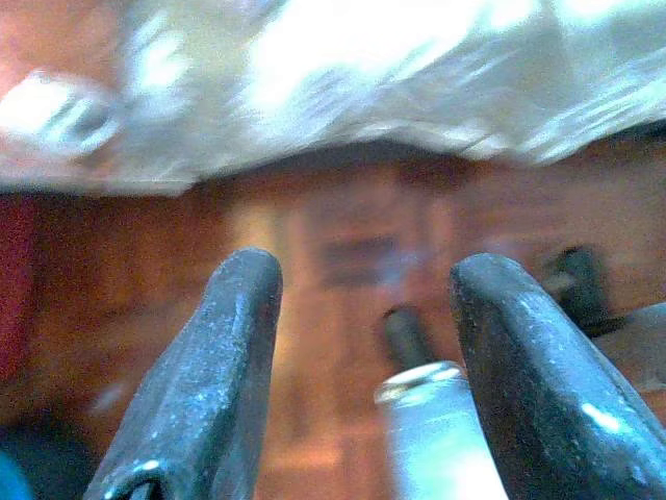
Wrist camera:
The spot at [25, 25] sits 0.213 metres from the camera.
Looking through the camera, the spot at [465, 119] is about 0.361 metres away.
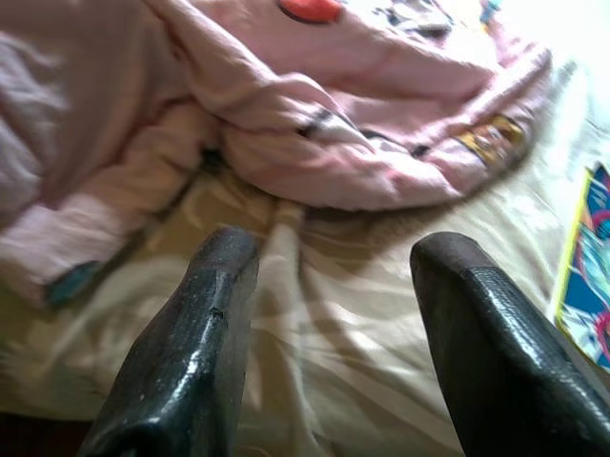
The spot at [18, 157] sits 0.230 metres from the camera.
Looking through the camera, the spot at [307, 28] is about 0.345 metres away.
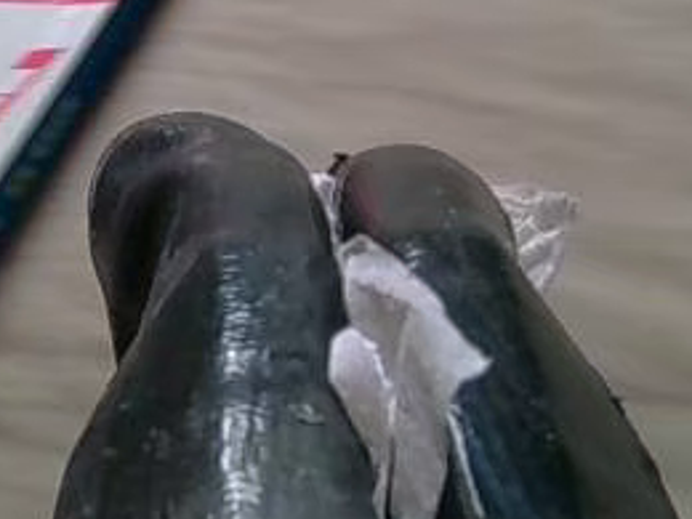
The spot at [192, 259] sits 0.074 metres from the camera.
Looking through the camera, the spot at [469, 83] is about 0.203 metres away.
